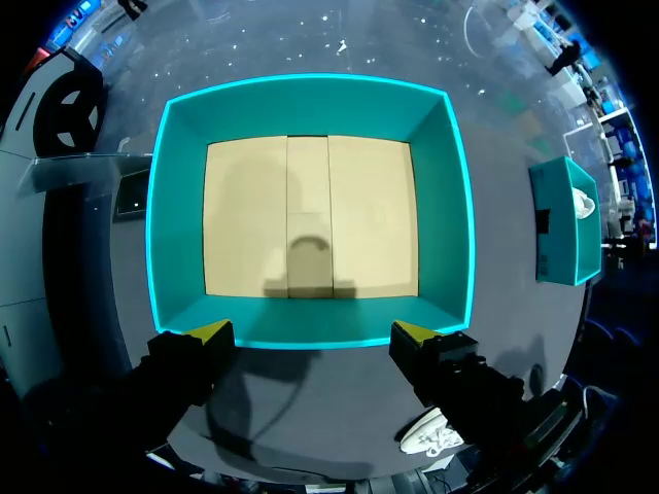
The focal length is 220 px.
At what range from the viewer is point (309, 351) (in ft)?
1.11

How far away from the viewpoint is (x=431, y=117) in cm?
24.1

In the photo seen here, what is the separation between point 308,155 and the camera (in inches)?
12.93

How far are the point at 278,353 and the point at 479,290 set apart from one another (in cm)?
40.2

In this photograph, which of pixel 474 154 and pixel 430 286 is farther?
pixel 474 154

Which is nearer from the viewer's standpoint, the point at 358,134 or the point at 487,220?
the point at 358,134

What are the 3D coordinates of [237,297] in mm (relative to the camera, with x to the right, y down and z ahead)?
(-131, 83, 319)

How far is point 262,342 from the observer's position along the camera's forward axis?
193 mm

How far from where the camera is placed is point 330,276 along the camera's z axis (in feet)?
1.09

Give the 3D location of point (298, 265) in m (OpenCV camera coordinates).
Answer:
(-0.034, 0.030, 0.330)

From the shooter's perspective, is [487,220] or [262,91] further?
[487,220]

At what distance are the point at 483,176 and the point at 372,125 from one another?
0.885 ft

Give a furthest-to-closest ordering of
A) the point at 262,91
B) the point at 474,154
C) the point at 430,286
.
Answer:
the point at 474,154 > the point at 430,286 > the point at 262,91

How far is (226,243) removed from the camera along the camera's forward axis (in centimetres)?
32.7

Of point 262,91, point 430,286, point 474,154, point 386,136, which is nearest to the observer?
point 262,91

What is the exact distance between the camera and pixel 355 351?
34.1 cm

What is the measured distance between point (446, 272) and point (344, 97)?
0.26m

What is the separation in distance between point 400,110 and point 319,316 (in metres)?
0.30

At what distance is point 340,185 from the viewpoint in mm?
331

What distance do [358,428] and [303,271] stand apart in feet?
1.23

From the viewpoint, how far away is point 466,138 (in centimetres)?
34.4

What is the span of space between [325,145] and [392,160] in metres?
0.11

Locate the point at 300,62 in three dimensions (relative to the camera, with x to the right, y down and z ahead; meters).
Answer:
(-0.042, -0.380, 0.333)
